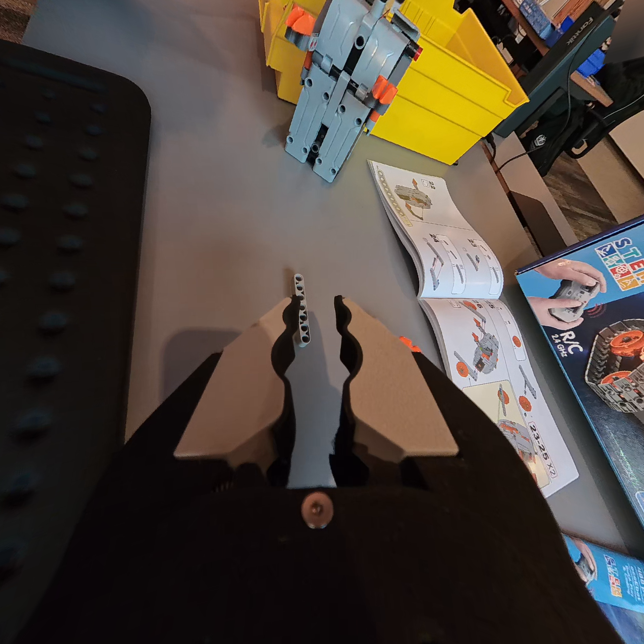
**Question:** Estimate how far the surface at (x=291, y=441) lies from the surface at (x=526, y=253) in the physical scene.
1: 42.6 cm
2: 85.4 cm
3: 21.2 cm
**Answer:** 1

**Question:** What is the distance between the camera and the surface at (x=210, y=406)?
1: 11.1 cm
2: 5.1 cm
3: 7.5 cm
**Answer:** 3

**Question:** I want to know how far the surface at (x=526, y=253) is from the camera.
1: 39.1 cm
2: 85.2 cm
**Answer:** 1

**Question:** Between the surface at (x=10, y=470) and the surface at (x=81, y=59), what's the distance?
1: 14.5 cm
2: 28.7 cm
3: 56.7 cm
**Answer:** 2

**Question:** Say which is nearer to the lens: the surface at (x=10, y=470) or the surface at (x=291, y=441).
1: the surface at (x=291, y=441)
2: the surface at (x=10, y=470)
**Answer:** 2

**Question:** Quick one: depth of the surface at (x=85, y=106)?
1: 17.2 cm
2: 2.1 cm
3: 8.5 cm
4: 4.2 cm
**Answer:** 1

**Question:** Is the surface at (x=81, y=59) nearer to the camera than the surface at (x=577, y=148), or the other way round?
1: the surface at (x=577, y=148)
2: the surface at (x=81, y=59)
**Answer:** 2

